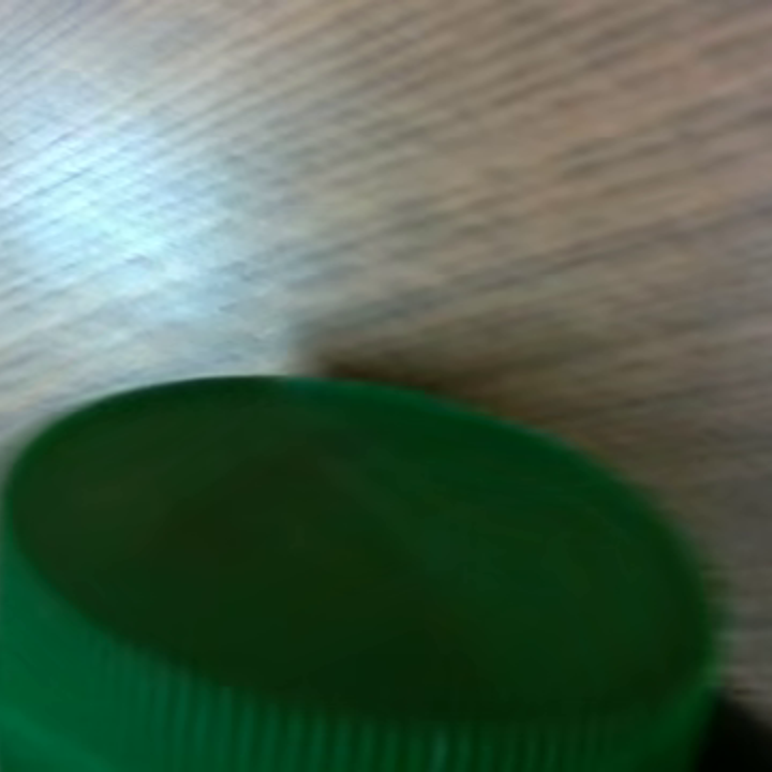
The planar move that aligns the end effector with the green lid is 0.01 m right and 0.03 m up.
